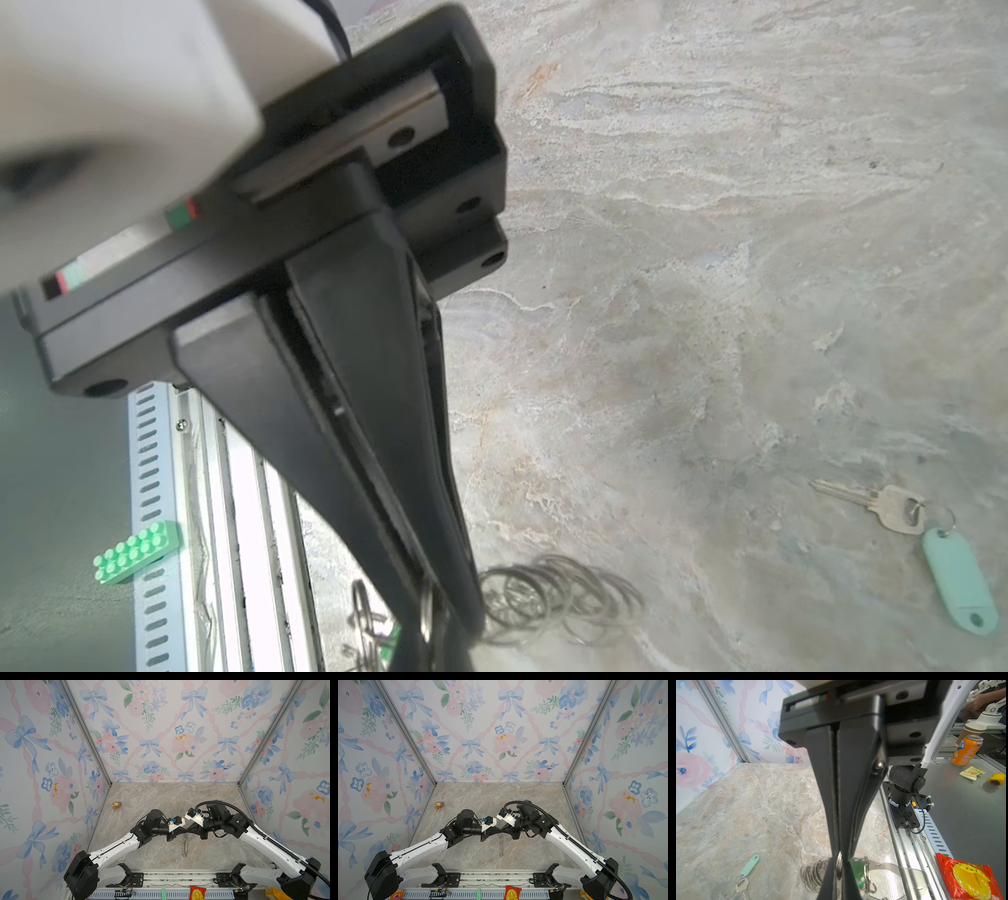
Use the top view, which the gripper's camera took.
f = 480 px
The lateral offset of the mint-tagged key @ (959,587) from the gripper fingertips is twenty-eight centimetres to the right.
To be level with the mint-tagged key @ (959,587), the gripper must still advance twelve centimetres.
